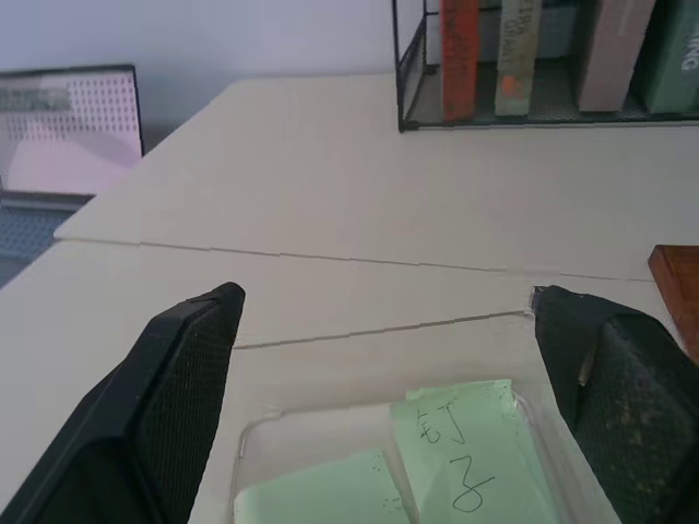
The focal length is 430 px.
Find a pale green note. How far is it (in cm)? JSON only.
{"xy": [353, 490], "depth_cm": 18.1}
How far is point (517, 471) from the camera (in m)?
0.17
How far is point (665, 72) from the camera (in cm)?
35.8
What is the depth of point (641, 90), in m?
0.40
